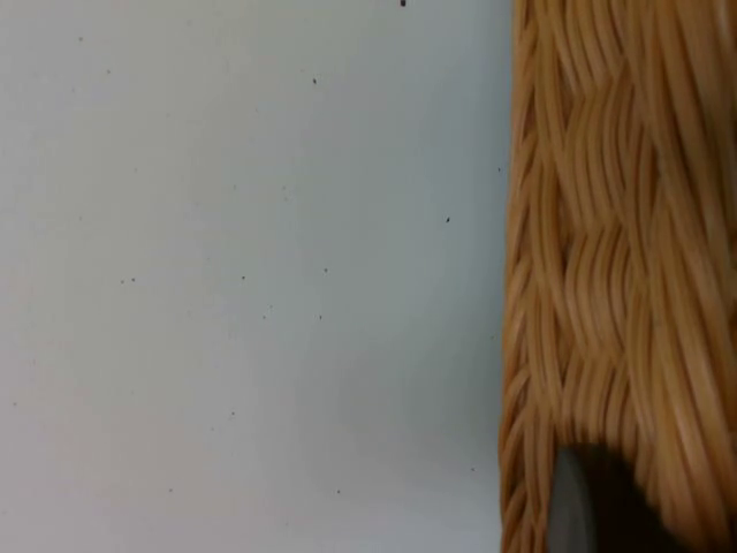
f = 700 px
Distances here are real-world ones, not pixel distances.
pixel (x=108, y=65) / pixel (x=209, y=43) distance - 3 cm
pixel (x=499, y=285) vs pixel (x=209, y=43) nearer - pixel (x=209, y=43)
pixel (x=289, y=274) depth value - 22 cm
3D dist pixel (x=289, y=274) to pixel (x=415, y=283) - 5 cm
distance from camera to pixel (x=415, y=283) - 25 cm
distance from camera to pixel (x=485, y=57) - 27 cm
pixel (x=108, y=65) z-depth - 19 cm
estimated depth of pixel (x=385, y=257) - 24 cm
